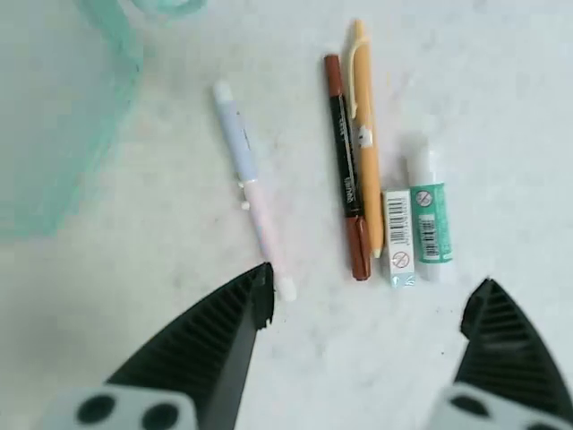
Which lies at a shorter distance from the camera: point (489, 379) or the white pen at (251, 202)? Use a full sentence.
In this photo, of point (489, 379) and the white pen at (251, 202), the one closer to the camera is point (489, 379).

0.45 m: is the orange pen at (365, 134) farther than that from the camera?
nope

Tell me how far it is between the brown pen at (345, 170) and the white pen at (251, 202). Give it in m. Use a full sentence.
The distance separating the brown pen at (345, 170) and the white pen at (251, 202) is roughly 0.062 m.

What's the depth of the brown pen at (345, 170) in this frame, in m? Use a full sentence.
The brown pen at (345, 170) appears at a camera distance of 0.248 m.

